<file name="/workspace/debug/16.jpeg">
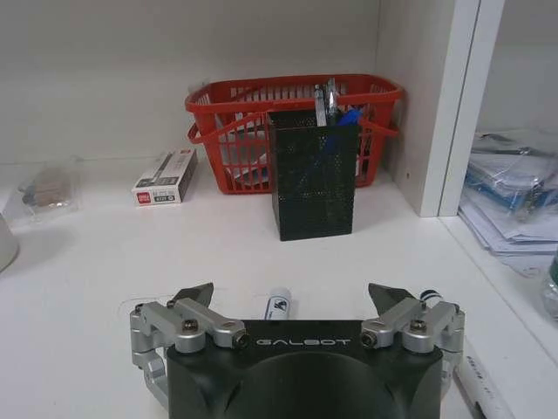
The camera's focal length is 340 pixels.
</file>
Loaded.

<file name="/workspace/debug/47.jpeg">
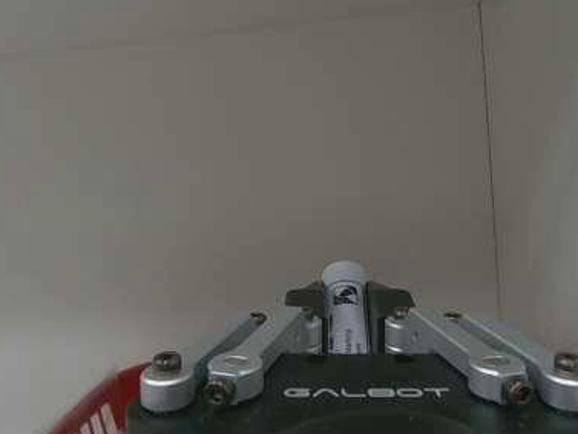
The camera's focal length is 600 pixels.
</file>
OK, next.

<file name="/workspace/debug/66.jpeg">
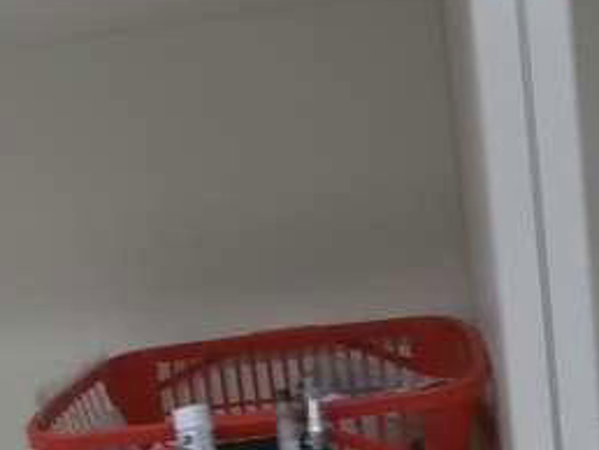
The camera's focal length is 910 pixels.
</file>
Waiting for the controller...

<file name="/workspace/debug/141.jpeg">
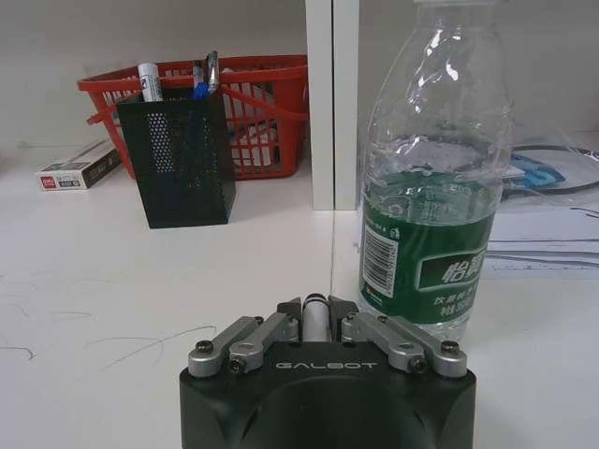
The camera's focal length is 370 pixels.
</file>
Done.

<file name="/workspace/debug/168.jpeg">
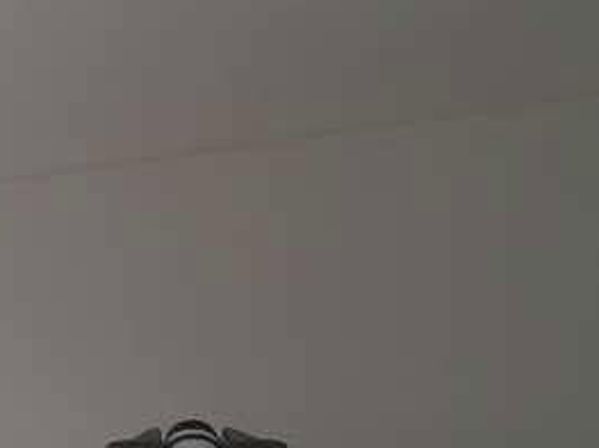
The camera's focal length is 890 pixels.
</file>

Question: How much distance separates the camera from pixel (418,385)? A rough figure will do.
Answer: 13 in

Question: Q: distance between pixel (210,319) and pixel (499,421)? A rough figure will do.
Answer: 5 in

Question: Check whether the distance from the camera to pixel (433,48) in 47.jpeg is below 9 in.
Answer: no

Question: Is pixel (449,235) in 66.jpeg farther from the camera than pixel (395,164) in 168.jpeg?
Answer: yes

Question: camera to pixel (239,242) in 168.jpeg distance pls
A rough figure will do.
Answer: 14 in

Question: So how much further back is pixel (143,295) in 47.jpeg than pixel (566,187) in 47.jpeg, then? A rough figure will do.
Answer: 7 in

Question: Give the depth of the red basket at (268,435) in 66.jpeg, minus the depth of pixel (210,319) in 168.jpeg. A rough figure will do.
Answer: 3 in

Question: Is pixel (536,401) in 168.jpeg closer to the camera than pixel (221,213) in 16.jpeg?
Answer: yes

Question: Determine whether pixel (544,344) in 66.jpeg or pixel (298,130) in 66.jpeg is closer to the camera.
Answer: pixel (544,344) in 66.jpeg

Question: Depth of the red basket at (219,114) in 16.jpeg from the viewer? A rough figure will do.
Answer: 15 in

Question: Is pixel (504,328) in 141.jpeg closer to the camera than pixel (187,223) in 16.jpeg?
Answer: yes

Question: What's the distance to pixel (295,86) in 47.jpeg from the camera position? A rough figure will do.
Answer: 15 in

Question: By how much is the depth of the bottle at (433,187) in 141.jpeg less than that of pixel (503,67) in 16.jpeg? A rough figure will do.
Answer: 14 in

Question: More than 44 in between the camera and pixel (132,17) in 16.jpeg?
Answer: no

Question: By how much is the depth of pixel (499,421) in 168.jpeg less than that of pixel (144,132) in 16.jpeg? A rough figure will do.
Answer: 9 in

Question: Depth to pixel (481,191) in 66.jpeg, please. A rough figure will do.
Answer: 16 in

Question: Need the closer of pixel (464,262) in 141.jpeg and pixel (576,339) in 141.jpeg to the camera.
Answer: pixel (464,262) in 141.jpeg

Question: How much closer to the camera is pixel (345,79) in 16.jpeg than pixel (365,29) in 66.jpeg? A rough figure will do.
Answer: 4 in

